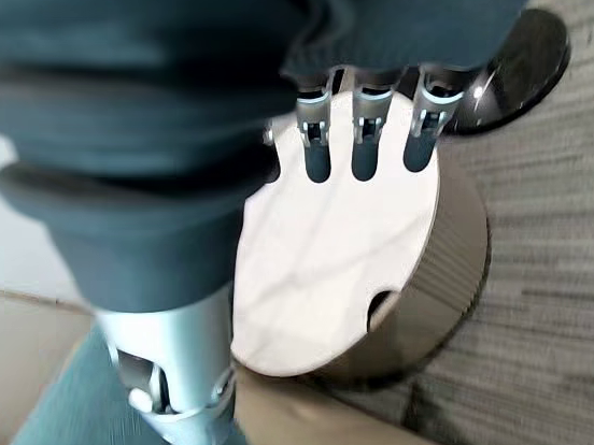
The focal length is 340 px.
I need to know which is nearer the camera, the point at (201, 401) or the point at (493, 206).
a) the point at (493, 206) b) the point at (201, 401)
b
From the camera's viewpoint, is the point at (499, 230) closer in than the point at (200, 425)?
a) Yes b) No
b
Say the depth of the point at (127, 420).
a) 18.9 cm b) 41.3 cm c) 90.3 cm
a
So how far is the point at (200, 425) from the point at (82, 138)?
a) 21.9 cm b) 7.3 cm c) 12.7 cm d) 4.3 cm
b
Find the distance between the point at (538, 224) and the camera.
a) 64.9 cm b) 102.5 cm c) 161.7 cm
a
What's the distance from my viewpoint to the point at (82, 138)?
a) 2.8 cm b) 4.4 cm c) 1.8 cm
b
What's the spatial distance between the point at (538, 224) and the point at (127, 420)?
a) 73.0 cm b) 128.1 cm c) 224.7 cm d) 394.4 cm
a
